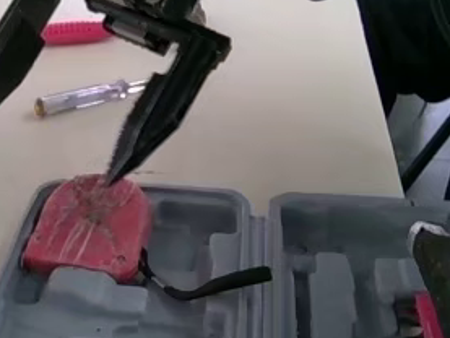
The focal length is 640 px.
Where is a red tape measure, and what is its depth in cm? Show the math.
Position in the image: (90, 229)
Edges: (40, 219), (148, 232)
Apparent size = sqrt((148 - 40)^2 + (232 - 219)^2) = 109 px
Physical size: about 5.7 cm
Depth = focal length * physical size / apparent size = 640 * 5.7 / 109 = 33.5 cm
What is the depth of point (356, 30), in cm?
53.1
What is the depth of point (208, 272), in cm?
30.8
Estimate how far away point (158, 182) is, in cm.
37.5
